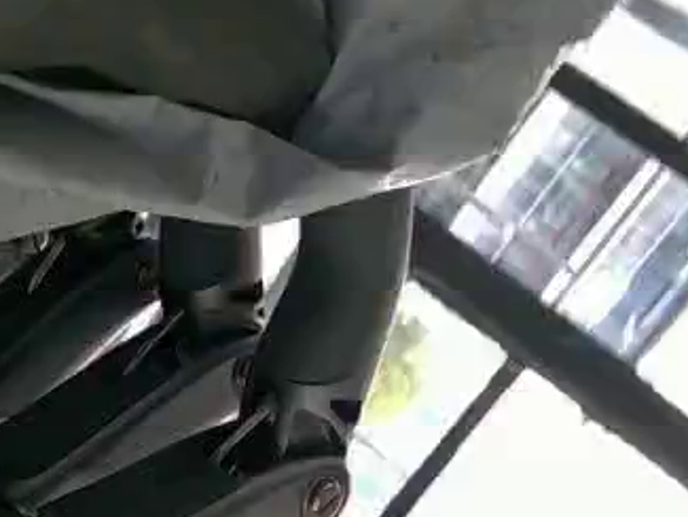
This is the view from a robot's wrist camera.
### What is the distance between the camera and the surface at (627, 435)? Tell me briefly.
The camera sees the surface at (627, 435) at a depth of 2069 millimetres.

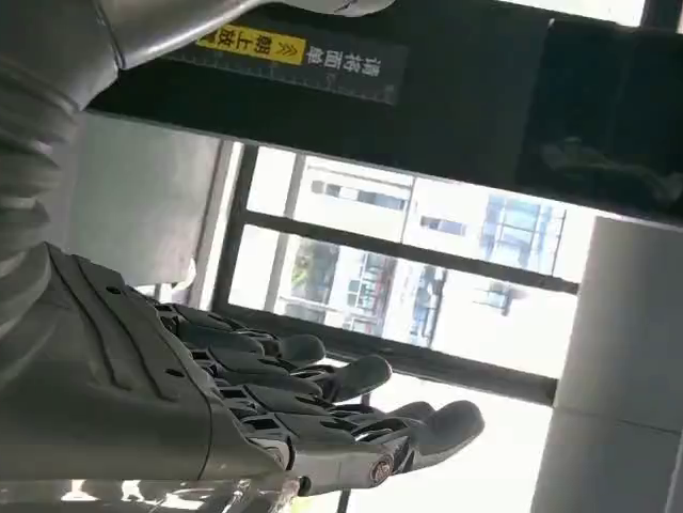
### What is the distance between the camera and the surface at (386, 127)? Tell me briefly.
The camera sees the surface at (386, 127) at a depth of 360 millimetres.

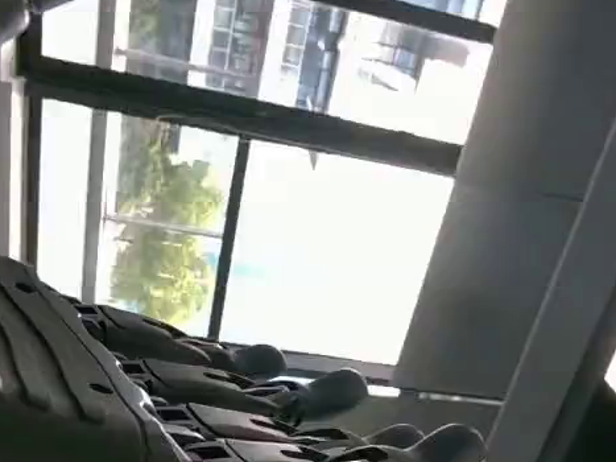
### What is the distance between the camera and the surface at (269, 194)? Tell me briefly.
The camera sees the surface at (269, 194) at a depth of 2299 millimetres.

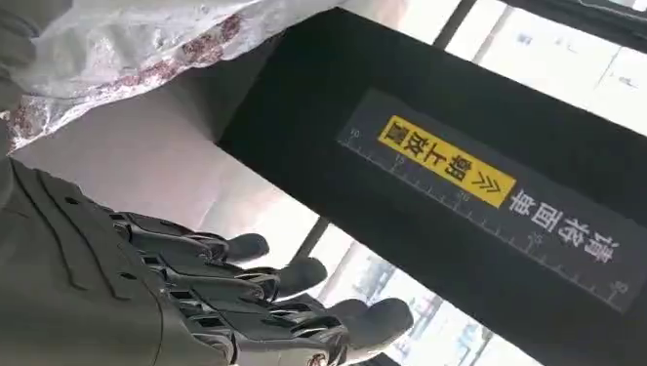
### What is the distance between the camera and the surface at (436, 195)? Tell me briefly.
The camera sees the surface at (436, 195) at a depth of 278 millimetres.

